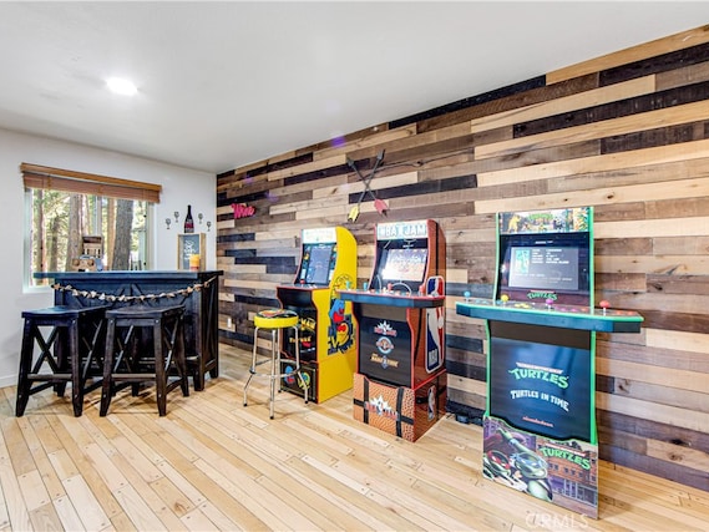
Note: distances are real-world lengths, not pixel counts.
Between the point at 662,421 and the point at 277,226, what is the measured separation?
160 inches

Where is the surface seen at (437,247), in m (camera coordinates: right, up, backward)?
(0.70, 0.16, -2.72)

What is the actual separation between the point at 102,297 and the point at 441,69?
3.71 metres

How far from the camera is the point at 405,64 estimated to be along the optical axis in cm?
233

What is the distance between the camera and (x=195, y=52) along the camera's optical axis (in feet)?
7.33

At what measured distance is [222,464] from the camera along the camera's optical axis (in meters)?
2.16

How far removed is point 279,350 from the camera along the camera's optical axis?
3140 millimetres

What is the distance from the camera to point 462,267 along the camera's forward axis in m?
2.76

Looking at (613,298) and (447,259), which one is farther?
(447,259)

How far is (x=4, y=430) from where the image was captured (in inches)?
102

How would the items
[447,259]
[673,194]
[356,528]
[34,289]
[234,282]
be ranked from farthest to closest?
1. [234,282]
2. [34,289]
3. [447,259]
4. [673,194]
5. [356,528]

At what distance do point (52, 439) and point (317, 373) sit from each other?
1937 millimetres

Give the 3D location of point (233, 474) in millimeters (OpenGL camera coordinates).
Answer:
(-740, -1280, -2058)

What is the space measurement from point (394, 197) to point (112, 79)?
2.43m

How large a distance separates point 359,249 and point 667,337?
251 cm

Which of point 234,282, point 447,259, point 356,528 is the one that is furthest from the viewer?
point 234,282

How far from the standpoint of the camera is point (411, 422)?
2.38 m

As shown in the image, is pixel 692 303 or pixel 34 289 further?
pixel 34 289

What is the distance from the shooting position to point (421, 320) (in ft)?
8.27

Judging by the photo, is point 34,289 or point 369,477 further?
point 34,289

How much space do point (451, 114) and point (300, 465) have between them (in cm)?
297

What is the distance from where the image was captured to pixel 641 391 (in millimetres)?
2022

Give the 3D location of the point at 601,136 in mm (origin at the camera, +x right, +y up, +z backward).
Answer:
(1683, 883, -2187)
